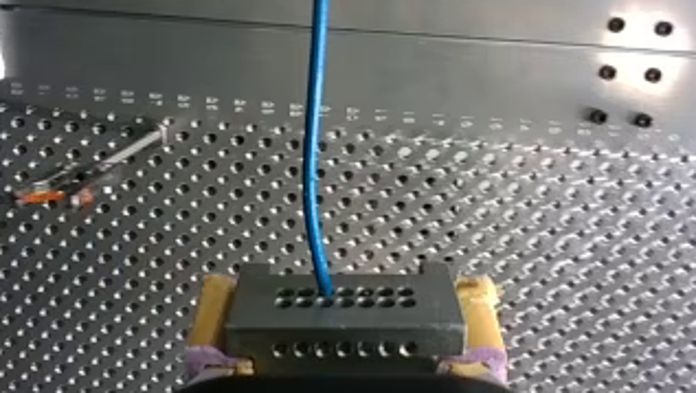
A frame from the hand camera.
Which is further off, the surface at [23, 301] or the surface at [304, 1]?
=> surface at [23, 301]
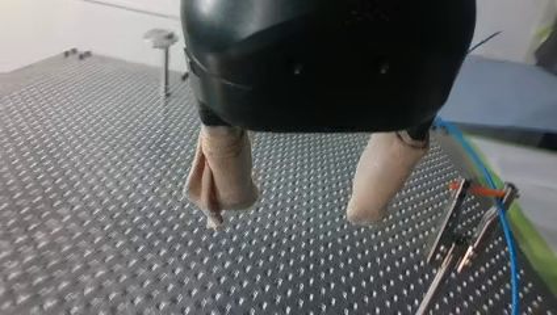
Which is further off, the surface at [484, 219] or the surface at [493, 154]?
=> surface at [493, 154]
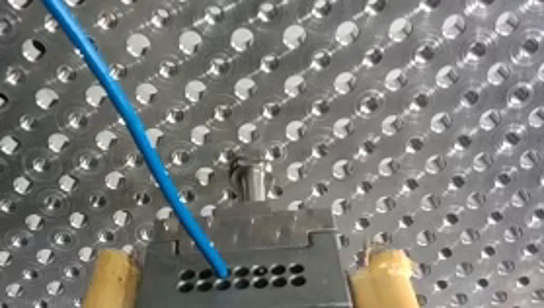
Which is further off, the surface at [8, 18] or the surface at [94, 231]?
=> surface at [94, 231]
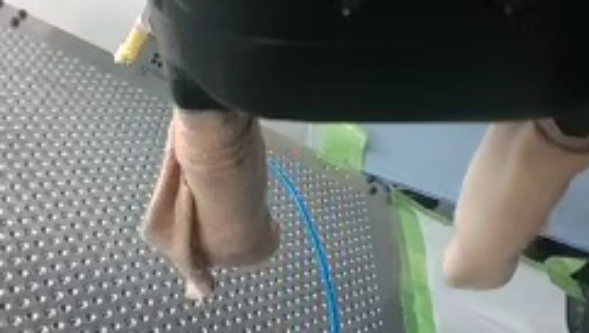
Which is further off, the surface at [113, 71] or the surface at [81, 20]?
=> surface at [81, 20]
